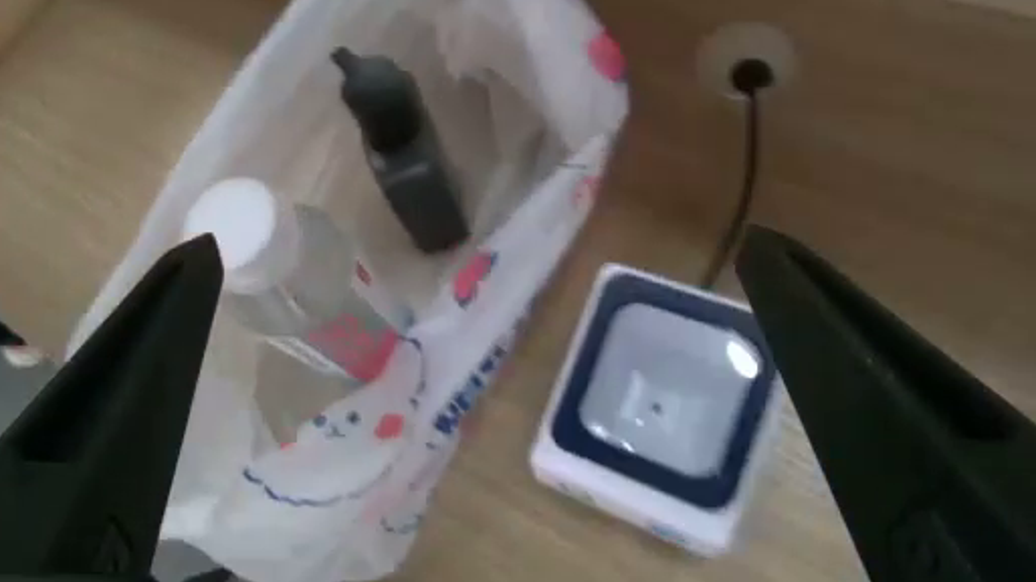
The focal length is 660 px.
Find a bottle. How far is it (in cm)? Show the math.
Pixel: (307, 298)
Endpoints: (248, 326), (341, 233)
Size in pixels = sqrt((341 - 248)^2 + (326 - 233)^2) = 132 px
Real size ≈ 5.2 cm
Depth = focal length * real size / size in pixels = 660 * 5.2 / 132 = 26.0 cm
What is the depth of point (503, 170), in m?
0.399
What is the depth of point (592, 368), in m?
0.304
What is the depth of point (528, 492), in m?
0.353
